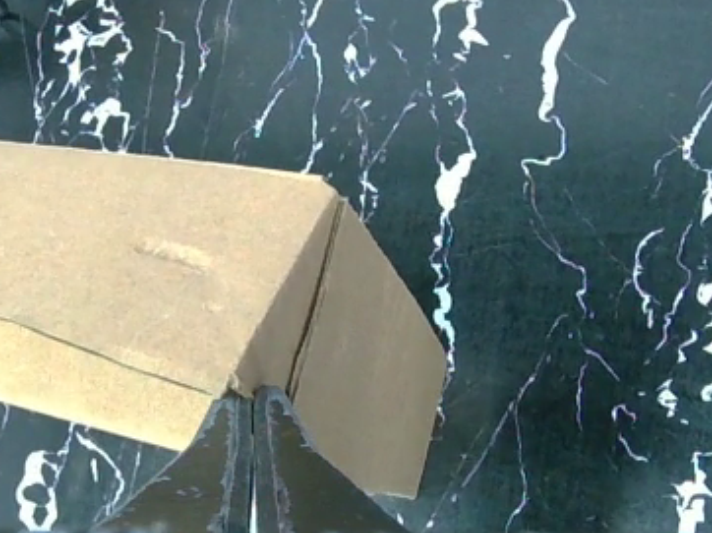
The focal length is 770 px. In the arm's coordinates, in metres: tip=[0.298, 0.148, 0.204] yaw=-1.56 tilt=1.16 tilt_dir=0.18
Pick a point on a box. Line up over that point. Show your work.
Box: at (85, 286)
Where the gripper would land: (252, 403)
Error right in the image ≈ -0.027 m
Error up in the image ≈ 0.022 m
Image right, in the arm's axes = (cos(yaw), sin(yaw)) = (cos(-1.56), sin(-1.56)) = (0.011, -1.000)
Image up, in the arm's axes = (-sin(yaw), cos(yaw)) = (1.000, 0.011)
Move = error right × image right + error up × image up = -0.027 × (0.011, -1.000) + 0.022 × (1.000, 0.011) = (0.022, 0.027) m
Goal = tip + move = (0.298, 0.148) + (0.022, 0.027) = (0.320, 0.175) m
Length of the move = √(0.022² + 0.027²) = 0.035 m
Lined up before moving (within 0.02 m)? 0.035 ≥ 0.02, so no
